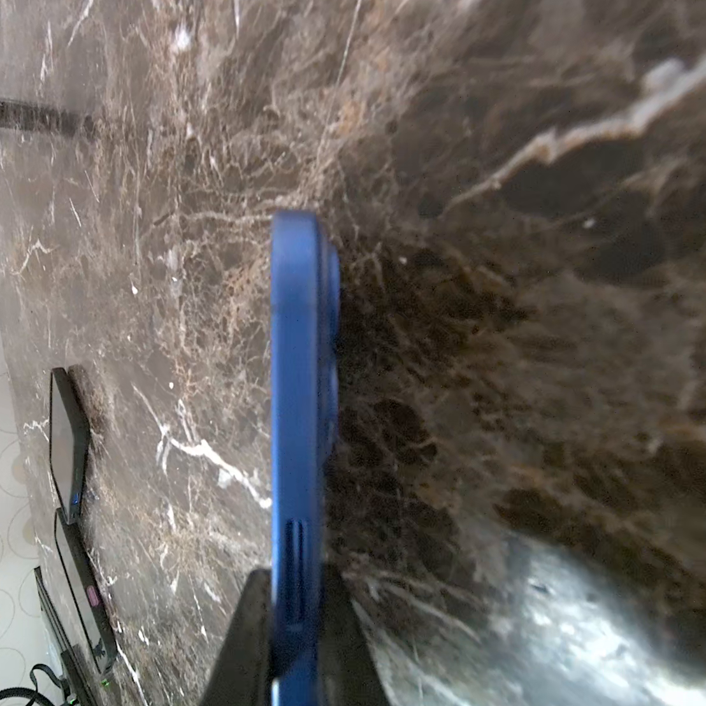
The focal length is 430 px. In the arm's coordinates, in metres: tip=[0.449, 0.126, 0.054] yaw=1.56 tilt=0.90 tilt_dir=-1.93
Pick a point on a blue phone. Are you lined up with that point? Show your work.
Blue phone: at (293, 520)
Going straight down, the gripper lands at: (393, 523)
Error right in the picture ≈ 0.018 m (measured parallel to the ground, though from here the point appears left of the landing spot)
Error up in the picture ≈ 0.030 m
Picture right, in the arm's axes = (cos(yaw), sin(yaw)) = (cos(1.56), sin(1.56)) = (0.011, 1.000)
Picture up, in the arm's axes = (-sin(yaw), cos(yaw)) = (-1.000, 0.011)
Move = error right × picture right + error up × picture up = 0.018 × (0.011, 1.000) + 0.030 × (-1.000, 0.011) = (-0.030, 0.018) m
New position = tip + move = (0.449, 0.126) + (-0.030, 0.018) = (0.419, 0.144) m
Distance to move = √((-0.030)² + 0.018²) = 0.035 m
Lined up (within 0.02 m)? 0.035 ≥ 0.02, so no
